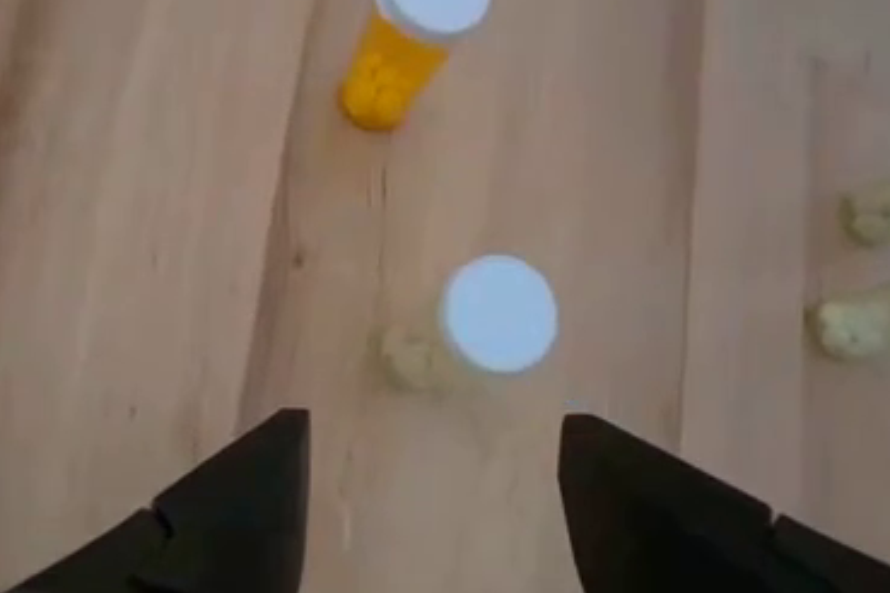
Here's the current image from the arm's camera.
Determine whether the small pale bottle near 490,324 is positioned to the right of the gripper in the frame. Answer yes or no.
yes

How much approach distance remains between the fingertips and the small pale bottle near 490,324? Give it in centimetres.
6.3

To get the tool pointing straight at the orange bottle near 416,27, which way do I go and by how much? Give it in centimetres.
left 0.2, then up 5.8

From the fingertips, how far forward (along the gripper axis) is the orange bottle near 416,27? Give it in centimetres.
9.8

